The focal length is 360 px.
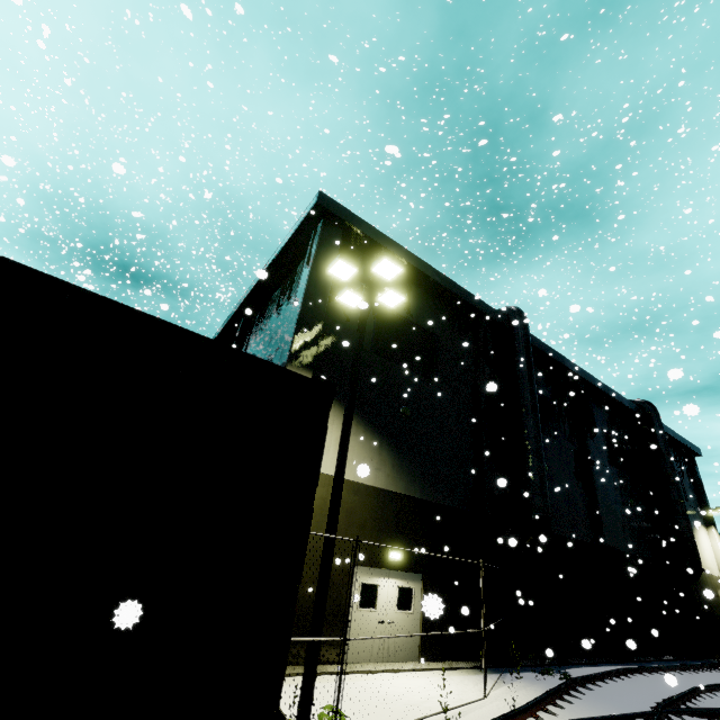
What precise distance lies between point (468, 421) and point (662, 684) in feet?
37.0

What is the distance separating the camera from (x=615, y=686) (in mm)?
11500

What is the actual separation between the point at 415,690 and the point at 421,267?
15.3m

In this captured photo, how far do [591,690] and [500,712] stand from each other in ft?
16.3

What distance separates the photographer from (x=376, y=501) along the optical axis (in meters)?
12.7

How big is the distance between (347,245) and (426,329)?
5.46 metres

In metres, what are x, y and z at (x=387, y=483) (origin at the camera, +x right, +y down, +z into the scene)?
(1.01, 4.53, 13.23)

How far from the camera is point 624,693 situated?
10.8 m

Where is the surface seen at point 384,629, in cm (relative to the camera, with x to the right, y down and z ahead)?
(77, 855, 1142)

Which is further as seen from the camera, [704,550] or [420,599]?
[704,550]

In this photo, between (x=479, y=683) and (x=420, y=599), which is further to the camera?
(x=420, y=599)

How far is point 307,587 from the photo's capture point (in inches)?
410

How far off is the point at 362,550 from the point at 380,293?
27.3ft

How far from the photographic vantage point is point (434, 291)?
18.3 m

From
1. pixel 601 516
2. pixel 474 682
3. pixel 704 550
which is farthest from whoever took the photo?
pixel 704 550

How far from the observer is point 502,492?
1684 cm

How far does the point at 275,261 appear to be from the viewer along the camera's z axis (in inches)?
704

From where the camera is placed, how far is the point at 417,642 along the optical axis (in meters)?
11.9

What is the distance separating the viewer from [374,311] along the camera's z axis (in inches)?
619

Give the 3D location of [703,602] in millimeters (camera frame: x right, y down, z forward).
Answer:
(24568, 17330, 25734)

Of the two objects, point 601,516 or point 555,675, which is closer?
point 555,675

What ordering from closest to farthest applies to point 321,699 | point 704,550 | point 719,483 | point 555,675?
point 321,699
point 555,675
point 719,483
point 704,550

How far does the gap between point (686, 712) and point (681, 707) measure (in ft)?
2.65
